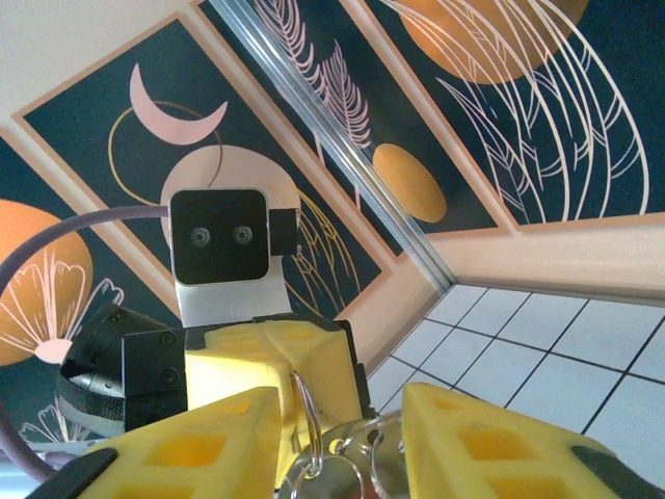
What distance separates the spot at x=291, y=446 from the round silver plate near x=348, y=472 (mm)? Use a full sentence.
The direct distance between the spot at x=291, y=446 and the round silver plate near x=348, y=472 works out to 17 mm.

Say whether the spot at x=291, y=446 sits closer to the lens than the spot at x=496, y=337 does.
yes

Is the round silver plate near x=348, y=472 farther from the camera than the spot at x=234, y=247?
no

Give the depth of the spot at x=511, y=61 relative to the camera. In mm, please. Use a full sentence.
The spot at x=511, y=61 has a depth from the camera of 430 mm.

